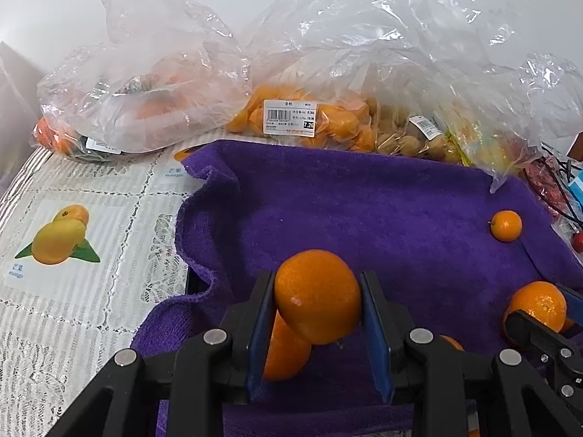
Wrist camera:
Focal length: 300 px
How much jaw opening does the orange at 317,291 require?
3.0 cm
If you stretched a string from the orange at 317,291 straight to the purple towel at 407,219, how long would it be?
18.1 cm
